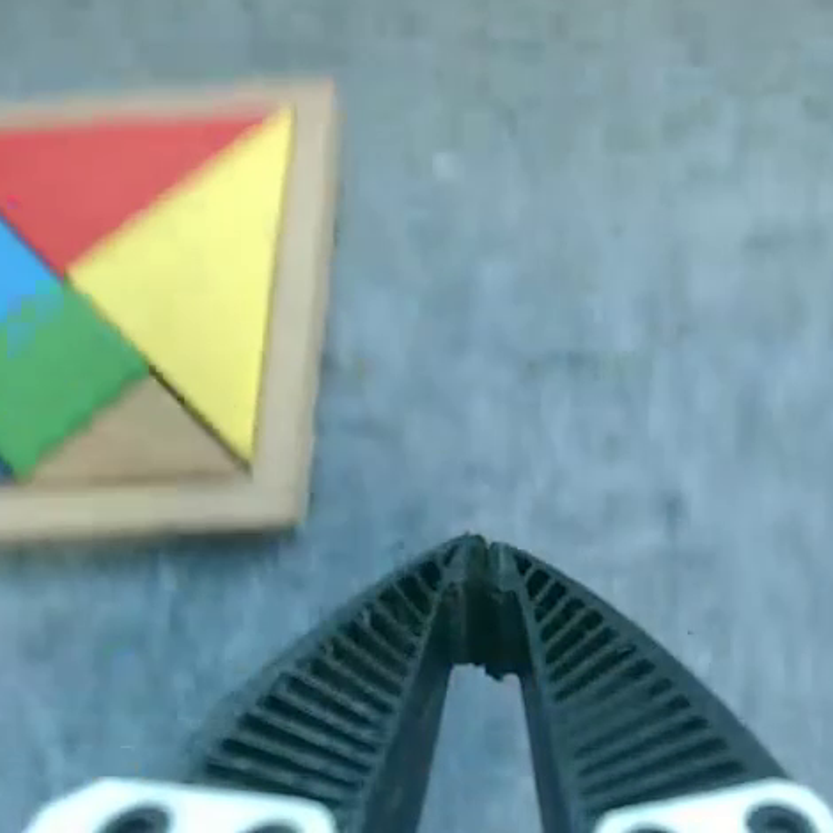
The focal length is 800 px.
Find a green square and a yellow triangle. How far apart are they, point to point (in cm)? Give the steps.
Green square: pixel (54, 364), depth: about 17.5 cm
Yellow triangle: pixel (185, 275), depth: about 18.4 cm
Difference across the image: about 3.2 cm
Depth difference = 18.4 - 17.5 = 0.9 cm
Distance = sqrt(difference across the image^2 + depth difference^2) = sqrt(3.2^2 + 0.9^2) = 3.3 cm
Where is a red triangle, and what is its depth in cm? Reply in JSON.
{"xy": [66, 185], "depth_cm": 19.7}
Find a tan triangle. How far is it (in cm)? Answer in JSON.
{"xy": [140, 438], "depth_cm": 16.8}
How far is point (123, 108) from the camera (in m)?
0.21
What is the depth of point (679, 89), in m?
0.21
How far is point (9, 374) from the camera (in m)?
0.17
